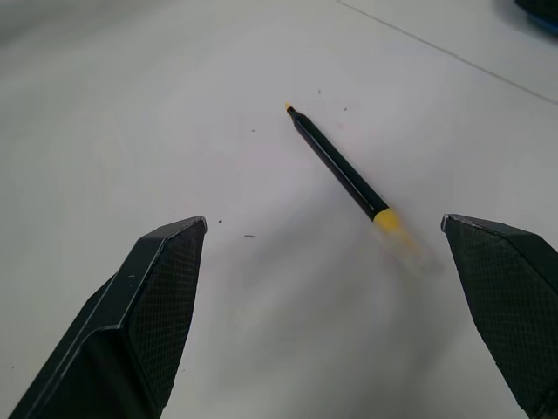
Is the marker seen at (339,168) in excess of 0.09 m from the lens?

yep

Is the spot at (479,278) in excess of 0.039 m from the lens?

yep

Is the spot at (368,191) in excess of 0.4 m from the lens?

nope

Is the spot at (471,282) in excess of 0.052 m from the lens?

yep

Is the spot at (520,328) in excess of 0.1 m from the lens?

nope

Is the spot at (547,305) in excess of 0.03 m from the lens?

yep

